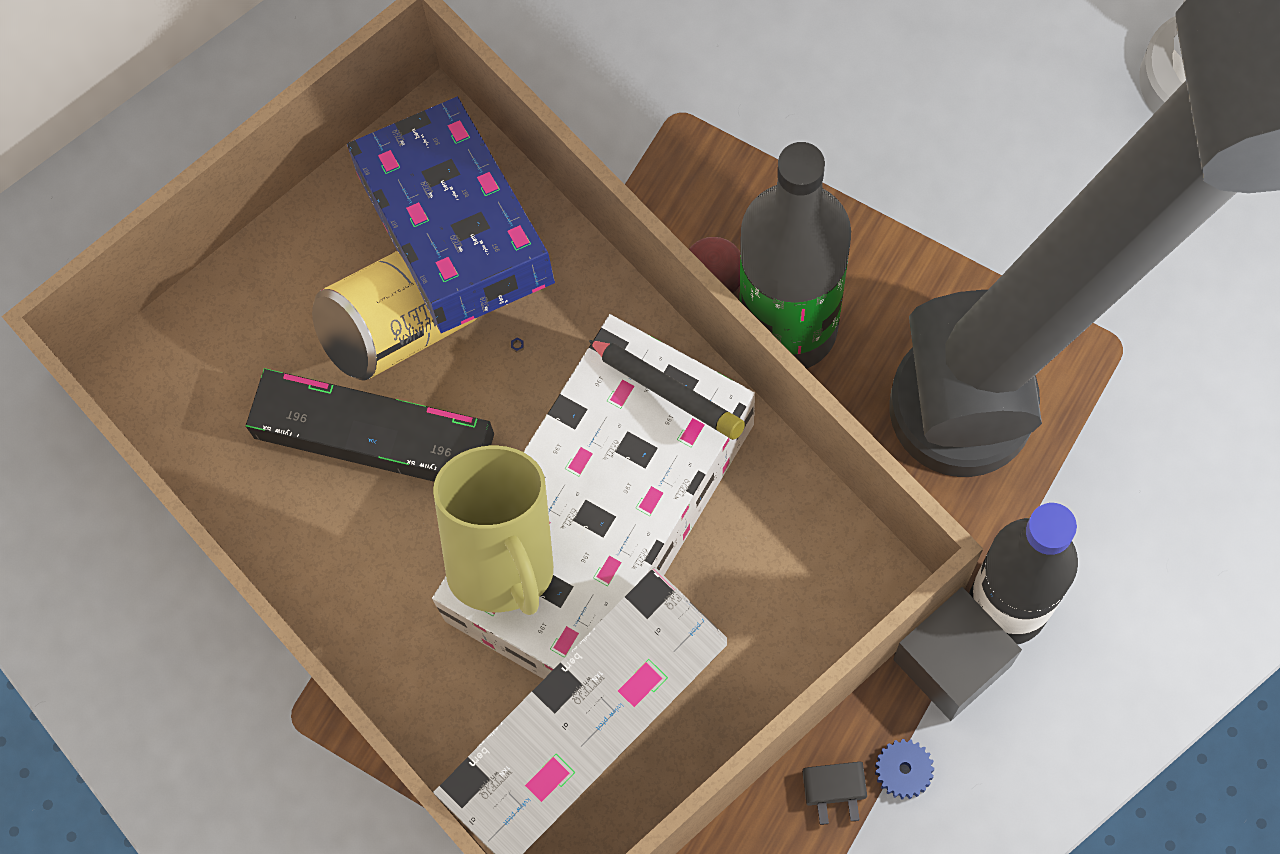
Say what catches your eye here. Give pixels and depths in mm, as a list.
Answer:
- mug (497, 551): 1451 mm
- bottle (796, 256): 1466 mm

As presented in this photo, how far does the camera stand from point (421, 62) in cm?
171.8

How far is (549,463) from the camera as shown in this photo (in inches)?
61.52

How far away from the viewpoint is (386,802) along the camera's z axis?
62.12 inches

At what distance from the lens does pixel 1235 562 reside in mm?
1607

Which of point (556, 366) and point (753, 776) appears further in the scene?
point (556, 366)

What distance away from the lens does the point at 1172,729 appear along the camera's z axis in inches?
61.89

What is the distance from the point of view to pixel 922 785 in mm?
1554

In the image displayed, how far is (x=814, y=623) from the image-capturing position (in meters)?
1.601

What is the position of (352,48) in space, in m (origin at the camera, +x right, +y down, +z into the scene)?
(-0.215, -0.283, 1.626)

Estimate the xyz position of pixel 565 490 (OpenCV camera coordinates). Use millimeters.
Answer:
(-53, 45, 1556)

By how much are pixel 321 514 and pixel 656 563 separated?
268 mm

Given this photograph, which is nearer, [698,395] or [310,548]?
[698,395]

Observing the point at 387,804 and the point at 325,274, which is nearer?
the point at 387,804

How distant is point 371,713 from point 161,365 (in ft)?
1.058

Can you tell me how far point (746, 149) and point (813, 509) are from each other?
0.984 ft

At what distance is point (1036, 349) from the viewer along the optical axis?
143.3cm

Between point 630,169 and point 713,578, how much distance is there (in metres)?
0.339
